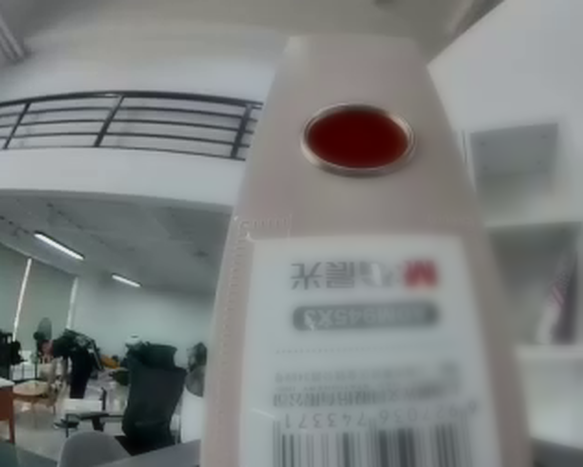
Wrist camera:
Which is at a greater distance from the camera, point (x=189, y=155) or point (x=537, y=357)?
point (x=189, y=155)
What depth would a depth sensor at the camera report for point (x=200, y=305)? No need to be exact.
20 ft
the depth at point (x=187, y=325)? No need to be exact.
19 ft
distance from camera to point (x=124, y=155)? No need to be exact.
9 ft
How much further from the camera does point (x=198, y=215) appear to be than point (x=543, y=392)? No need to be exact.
8 ft
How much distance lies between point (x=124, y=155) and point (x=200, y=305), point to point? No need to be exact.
13 ft
